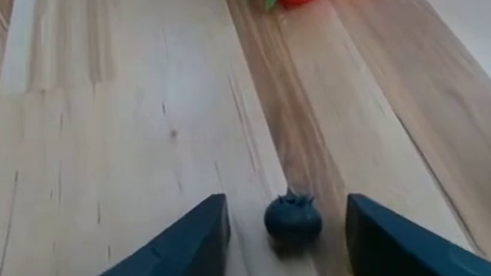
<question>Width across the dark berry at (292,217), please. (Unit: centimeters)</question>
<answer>1.4 centimeters</answer>
